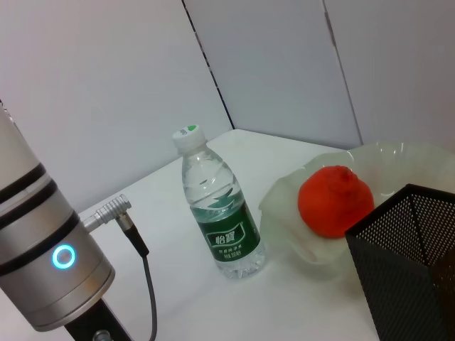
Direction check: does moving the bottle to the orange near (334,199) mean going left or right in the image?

right

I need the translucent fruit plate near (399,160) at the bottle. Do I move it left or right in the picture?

left

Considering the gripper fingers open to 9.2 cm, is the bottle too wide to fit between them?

nope

